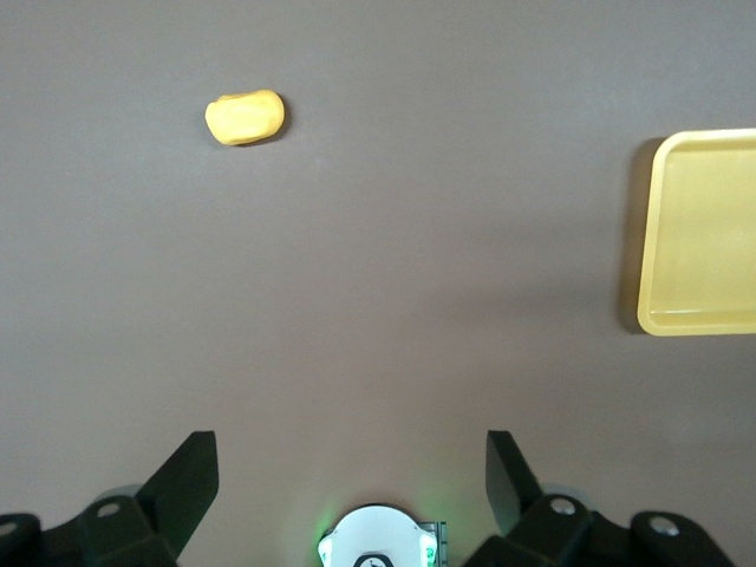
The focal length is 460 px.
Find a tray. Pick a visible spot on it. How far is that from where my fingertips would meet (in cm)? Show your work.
Where the fingertips would meet: at (352, 461), depth ≈ 16.4 cm
Tray: at (699, 236), depth ≈ 59.5 cm
Ahead = object depth - fingertip depth = 59.5 - 16.4 = 43.1 cm
Right of the fingertips ≈ 42.8 cm
Down from the fingertips ≈ -13.0 cm
Straight-line distance = √(ahead² + right² + down²) = √(43.1² + 42.8² + (-13.0)²) = 62.1 cm
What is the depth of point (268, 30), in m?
0.563
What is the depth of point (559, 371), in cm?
64.5
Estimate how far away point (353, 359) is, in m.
0.650
